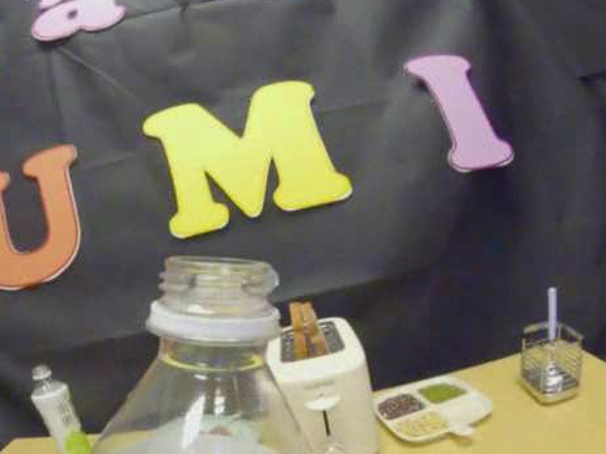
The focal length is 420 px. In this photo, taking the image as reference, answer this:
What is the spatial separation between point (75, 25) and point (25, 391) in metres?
1.00

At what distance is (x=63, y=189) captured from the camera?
753 mm

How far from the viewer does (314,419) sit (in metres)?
0.45

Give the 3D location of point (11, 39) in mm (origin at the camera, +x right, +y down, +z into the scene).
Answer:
(-665, -615, 789)

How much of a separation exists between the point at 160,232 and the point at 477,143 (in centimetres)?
67.1

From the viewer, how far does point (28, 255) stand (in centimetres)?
72.2

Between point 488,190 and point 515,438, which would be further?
point 488,190

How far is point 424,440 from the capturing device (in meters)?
0.49

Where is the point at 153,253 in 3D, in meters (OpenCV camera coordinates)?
(-0.275, 0.052, 0.749)

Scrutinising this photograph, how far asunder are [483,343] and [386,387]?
9.12 inches

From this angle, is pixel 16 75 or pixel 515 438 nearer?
pixel 515 438

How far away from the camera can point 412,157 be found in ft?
2.61

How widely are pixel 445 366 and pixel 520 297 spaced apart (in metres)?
0.23

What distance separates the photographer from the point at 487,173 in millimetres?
808

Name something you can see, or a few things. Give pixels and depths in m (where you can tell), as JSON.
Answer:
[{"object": "small white tube", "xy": [58, 412], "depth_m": 0.478}, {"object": "white toaster", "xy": [322, 393], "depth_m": 0.450}, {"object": "straw", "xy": [550, 368]}]

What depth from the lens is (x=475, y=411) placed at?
0.53m

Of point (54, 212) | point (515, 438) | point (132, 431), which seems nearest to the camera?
point (132, 431)

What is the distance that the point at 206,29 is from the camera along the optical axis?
82.3 cm
